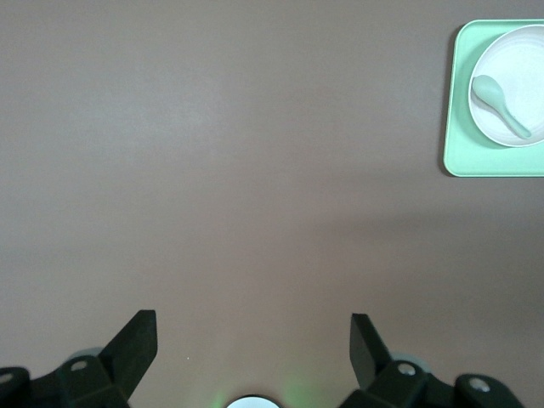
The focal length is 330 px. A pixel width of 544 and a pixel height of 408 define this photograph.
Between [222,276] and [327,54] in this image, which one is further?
[222,276]

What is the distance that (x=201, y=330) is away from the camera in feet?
2.24

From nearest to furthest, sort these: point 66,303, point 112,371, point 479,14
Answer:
point 112,371
point 479,14
point 66,303

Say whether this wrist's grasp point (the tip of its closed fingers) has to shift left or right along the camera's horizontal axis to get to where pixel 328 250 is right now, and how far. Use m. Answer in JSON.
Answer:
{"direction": "right", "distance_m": 0.116}

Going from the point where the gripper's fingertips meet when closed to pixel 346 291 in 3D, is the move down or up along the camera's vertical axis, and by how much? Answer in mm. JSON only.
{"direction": "down", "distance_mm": 108}

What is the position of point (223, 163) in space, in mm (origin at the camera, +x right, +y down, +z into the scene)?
(-96, -82, 613)

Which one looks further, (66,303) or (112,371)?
(66,303)

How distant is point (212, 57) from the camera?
576 millimetres

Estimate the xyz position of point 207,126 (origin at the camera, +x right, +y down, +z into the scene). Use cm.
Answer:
(-12.2, -14.8, 60.0)

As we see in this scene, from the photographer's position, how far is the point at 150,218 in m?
0.63

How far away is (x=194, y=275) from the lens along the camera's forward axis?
0.66 meters

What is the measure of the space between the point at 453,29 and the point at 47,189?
0.80 m

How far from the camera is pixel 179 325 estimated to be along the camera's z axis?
680mm

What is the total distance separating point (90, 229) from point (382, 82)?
0.61 metres

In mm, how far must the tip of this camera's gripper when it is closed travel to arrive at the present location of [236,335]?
562

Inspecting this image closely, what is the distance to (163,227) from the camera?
0.64m

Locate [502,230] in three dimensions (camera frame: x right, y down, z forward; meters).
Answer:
(0.446, 0.045, 0.638)

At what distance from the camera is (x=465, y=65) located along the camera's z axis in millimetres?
573

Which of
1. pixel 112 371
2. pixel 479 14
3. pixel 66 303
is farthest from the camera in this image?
pixel 66 303

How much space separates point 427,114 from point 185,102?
1.435 feet

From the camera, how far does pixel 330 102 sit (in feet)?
1.94

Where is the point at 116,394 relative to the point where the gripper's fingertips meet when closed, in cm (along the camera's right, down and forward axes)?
(-3.1, -1.4, -8.0)

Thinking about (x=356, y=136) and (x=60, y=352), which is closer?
(x=356, y=136)

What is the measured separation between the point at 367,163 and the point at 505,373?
0.55 metres

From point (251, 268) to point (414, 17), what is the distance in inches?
21.25

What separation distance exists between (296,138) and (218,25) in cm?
23.5

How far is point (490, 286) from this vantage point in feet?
2.17
